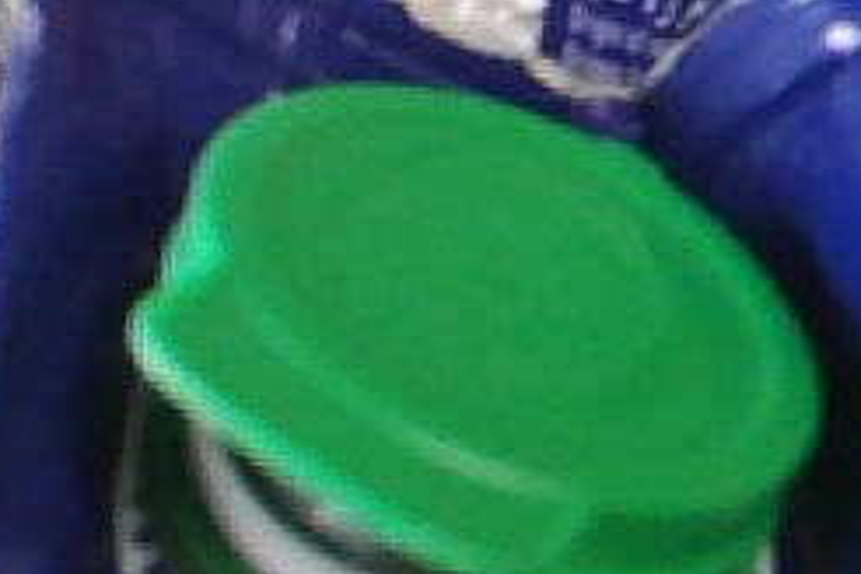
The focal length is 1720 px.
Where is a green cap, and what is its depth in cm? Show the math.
Location: (432, 302)
Edge pixels: (188, 209), (791, 472)
Span in pixels = sqrt((791 - 188)**2 + (472 - 209)**2) = 658 px
Actual span ~ 2.8 cm
Depth = focal length * actual span / span in pixels = 1720 * 2.8 / 658 = 7.3 cm
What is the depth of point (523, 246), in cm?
8.0
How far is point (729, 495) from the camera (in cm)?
7.1
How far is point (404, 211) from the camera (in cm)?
7.9
